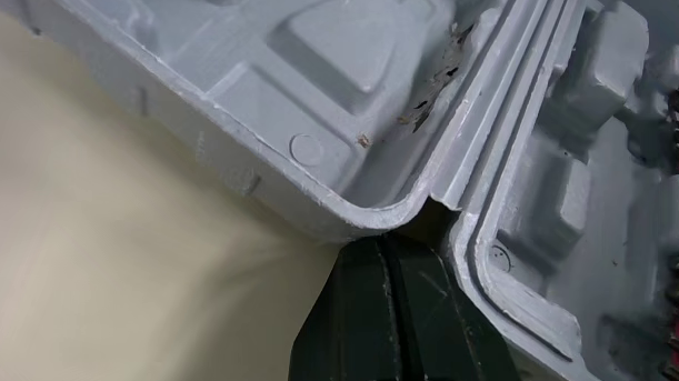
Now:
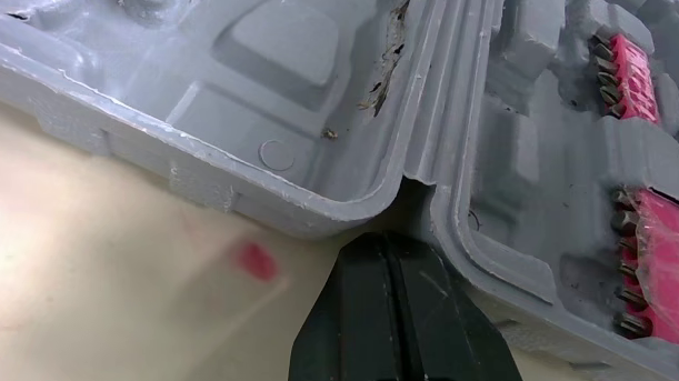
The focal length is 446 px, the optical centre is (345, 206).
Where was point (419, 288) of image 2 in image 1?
on the gripper
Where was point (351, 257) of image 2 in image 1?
on the gripper
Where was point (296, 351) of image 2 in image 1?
on the gripper
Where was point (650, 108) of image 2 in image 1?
out of view
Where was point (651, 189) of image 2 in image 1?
out of view
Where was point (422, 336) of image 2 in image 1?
on the gripper
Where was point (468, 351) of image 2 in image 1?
on the gripper
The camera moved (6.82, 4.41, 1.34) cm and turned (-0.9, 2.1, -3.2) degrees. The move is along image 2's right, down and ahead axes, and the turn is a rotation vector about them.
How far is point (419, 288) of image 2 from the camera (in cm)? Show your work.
Match in image 1: it moves with the camera, so can't triangulate
Depth by eye ≈ 6.9 cm
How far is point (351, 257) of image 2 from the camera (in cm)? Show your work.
Match in image 1: it moves with the camera, so can't triangulate
Depth by eye ≈ 7.6 cm
